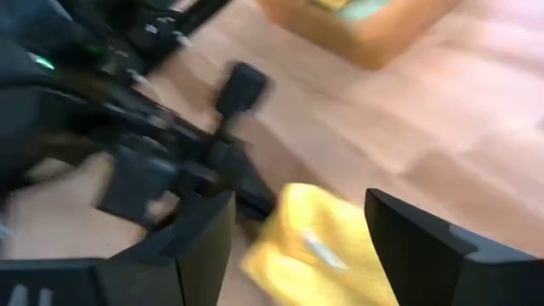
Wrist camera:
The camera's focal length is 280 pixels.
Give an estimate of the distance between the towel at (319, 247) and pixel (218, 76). 30.4 cm
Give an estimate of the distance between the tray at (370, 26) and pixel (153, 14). 40.4 cm
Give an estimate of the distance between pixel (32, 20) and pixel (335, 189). 22.1 cm
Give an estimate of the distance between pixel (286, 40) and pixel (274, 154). 18.3 cm
